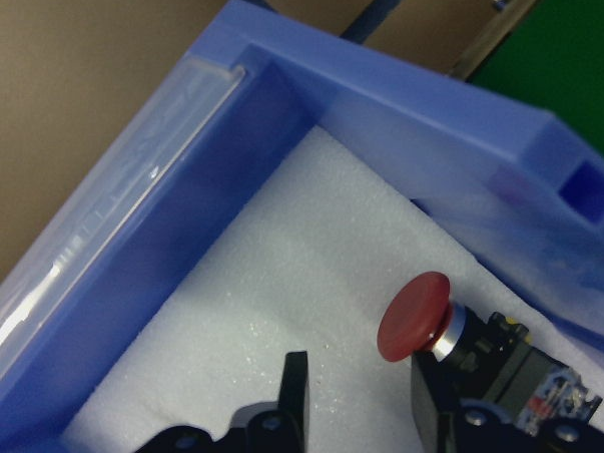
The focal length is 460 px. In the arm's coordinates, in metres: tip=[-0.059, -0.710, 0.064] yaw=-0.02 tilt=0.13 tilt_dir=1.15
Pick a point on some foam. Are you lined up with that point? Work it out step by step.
Foam: at (304, 273)
Spot straight below the gripper: (348, 349)
Error right in the image ≈ -0.019 m
Error up in the image ≈ 0.033 m
Image right, in the arm's axes = (cos(yaw), sin(yaw)) = (cos(-0.02), sin(-0.02)) = (1.000, -0.020)
Image up, in the arm's axes = (-sin(yaw), cos(yaw)) = (0.020, 1.000)
Move = error right * image right + error up * image up = -0.019 * (1.000, -0.020) + 0.033 * (0.020, 1.000) = (-0.018, 0.033) m
Target = tip + move = (-0.059, -0.710) + (-0.018, 0.033) = (-0.077, -0.677) m
Distance to move = sqrt((-0.018)^2 + 0.033^2) = 0.038 m
Lined up (within 0.02 m)? 0.038 >= 0.02, so no
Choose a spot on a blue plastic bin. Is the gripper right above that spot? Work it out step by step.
Blue plastic bin: at (488, 162)
Spot straight below the gripper: (348, 349)
Error right in the image ≈ 0.021 m
Error up in the image ≈ 0.067 m
Image right, in the arm's axes = (cos(yaw), sin(yaw)) = (cos(-0.02), sin(-0.02)) = (1.000, -0.020)
Image up, in the arm's axes = (-sin(yaw), cos(yaw)) = (0.020, 1.000)
Move = error right * image right + error up * image up = 0.021 * (1.000, -0.020) + 0.067 * (0.020, 1.000) = (0.022, 0.067) m
Target = tip + move = (-0.059, -0.710) + (0.022, 0.067) = (-0.037, -0.643) m
Distance to move = sqrt(0.022^2 + 0.067^2) = 0.071 m
Lined up (within 0.02 m)? 0.071 >= 0.02, so no
